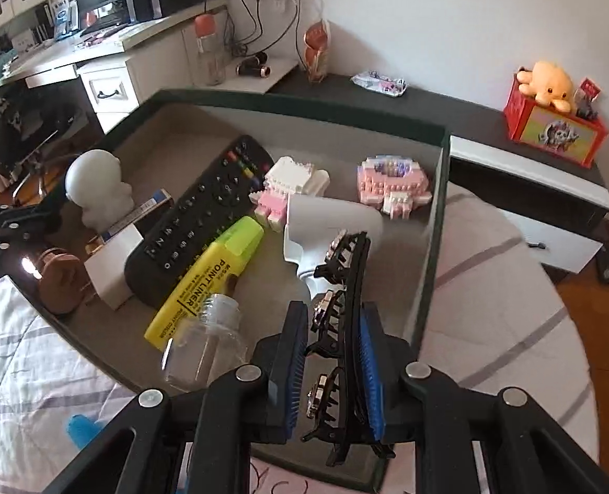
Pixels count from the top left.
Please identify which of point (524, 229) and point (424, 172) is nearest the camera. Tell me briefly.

Going with point (424, 172).

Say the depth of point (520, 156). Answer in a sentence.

It's roughly 76.8 cm from the lens.

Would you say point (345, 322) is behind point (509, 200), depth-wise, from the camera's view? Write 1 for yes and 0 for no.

0

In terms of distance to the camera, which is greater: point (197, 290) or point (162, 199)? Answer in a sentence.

That would be point (162, 199).

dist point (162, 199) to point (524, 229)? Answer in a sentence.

I'd say 100.6 cm.

